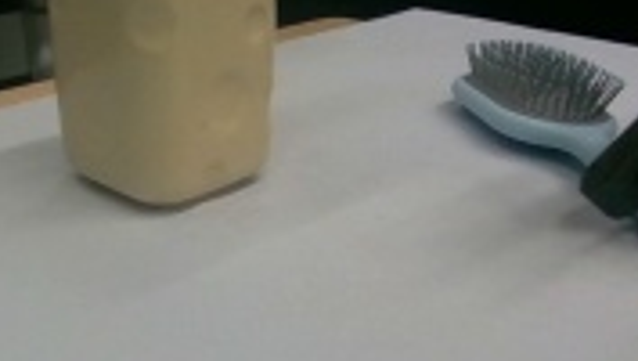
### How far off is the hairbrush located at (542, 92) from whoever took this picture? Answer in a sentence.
The distance from the camera to the hairbrush located at (542, 92) comes out to 46.1 cm.

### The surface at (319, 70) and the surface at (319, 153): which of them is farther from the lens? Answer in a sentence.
Seen from the camera, of the surface at (319, 70) and the surface at (319, 153) the further one is the surface at (319, 70).

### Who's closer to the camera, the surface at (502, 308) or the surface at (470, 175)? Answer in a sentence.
Of the surface at (502, 308) and the surface at (470, 175), the one in front from the camera's view is the surface at (502, 308).

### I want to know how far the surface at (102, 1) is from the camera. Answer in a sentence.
The surface at (102, 1) sits 32.6 cm from the camera.

